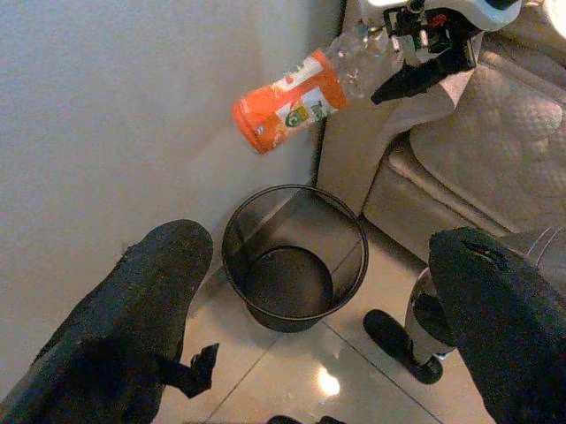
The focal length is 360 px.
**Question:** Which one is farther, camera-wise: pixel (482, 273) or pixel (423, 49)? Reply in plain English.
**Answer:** Pixel (423, 49) is further.

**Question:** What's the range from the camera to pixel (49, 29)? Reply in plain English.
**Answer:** I'd estimate 258 mm.

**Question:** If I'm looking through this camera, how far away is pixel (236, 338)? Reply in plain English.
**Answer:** Roughly 783 mm.

